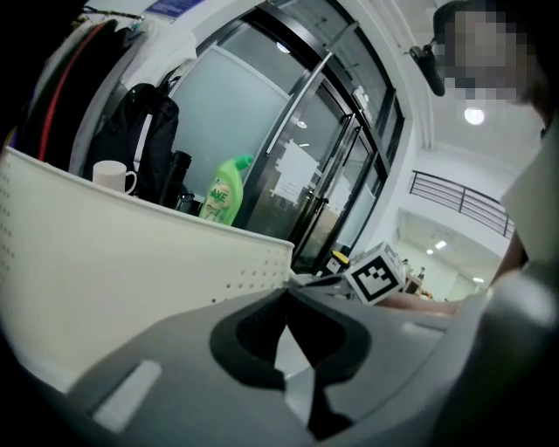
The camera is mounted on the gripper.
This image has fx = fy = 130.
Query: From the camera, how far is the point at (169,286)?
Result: 0.08 metres.
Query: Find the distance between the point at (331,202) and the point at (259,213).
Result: 1.08 metres.
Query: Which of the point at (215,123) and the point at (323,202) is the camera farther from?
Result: The point at (323,202).
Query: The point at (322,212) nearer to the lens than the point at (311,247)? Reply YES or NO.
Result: YES.
